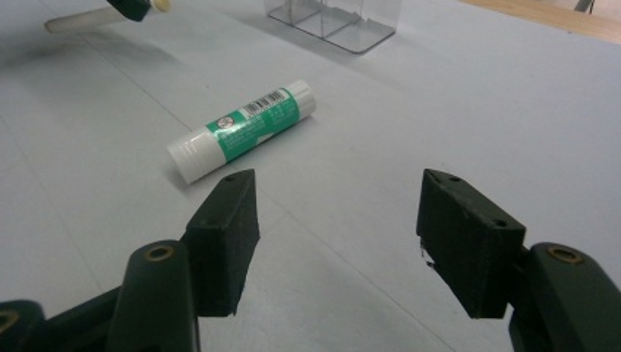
Range to the spot at pixel x=440, y=294? Answer in inches. Number only.
5.7
From where this photo was taken, how far away is the spot at pixel x=604, y=154? Answer in inches. Number only.
7.5
What's the camera depth reading for the glue stick seen at x=242, y=129? Answer in inches. Number only.
7.4
depth of the spot at pixel x=497, y=38
Answer in inches. Number only.
10.9
